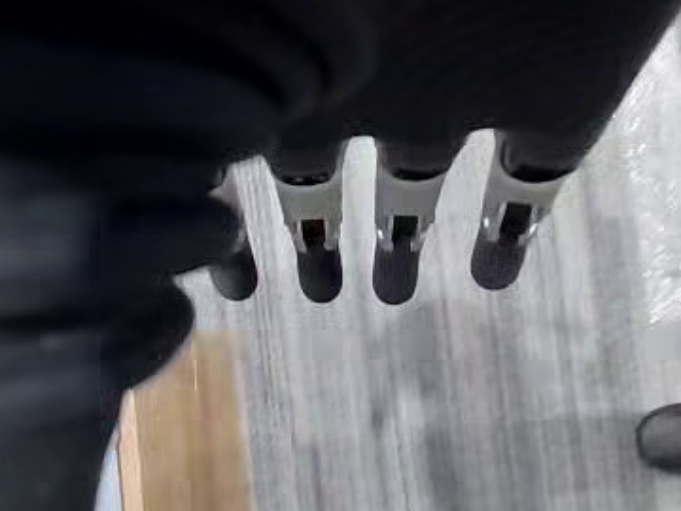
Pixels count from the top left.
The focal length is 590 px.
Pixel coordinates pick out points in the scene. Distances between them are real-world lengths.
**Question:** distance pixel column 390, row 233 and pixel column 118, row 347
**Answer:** Approx. 125 mm.

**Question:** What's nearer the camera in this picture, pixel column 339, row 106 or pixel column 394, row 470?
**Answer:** Pixel column 339, row 106.

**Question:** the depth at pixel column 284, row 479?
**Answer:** Approx. 680 mm.

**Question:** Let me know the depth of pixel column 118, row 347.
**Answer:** Approx. 68 mm.

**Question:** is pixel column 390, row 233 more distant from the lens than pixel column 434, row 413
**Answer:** No.

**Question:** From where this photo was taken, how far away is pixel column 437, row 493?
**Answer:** Approx. 617 mm.

